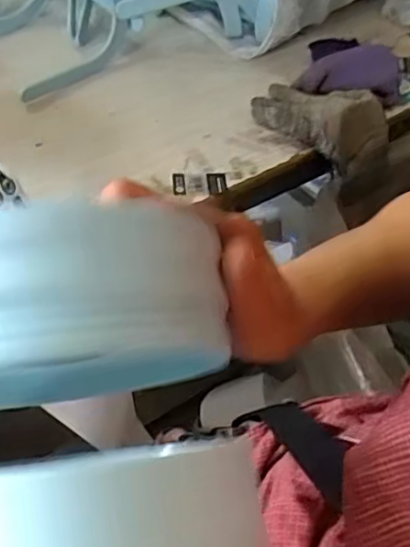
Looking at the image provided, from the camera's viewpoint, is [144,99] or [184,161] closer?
[184,161]

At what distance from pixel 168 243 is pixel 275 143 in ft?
1.462

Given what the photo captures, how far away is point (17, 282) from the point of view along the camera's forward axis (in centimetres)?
17.3

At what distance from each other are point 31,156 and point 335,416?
0.380 m

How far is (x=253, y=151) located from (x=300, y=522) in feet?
1.195

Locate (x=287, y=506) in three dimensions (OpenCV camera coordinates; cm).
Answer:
(5.2, 15.2, 39.8)

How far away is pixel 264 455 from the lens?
450mm

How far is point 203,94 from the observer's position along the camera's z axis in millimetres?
669

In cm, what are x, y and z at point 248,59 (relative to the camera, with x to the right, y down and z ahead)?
(5.2, -27.6, 71.9)

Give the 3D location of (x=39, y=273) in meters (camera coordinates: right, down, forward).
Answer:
(-0.052, 0.000, 0.174)

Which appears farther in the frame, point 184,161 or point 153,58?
point 153,58

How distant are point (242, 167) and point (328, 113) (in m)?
0.113

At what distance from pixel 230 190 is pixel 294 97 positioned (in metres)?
0.163

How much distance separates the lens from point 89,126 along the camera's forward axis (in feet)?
2.018

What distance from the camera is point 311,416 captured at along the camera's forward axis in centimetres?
47.2

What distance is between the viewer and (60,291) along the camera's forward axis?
0.576ft

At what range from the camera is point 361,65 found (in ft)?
2.260

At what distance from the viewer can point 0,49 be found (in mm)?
685

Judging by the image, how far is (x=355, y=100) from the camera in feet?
2.064

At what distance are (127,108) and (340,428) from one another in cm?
40.4
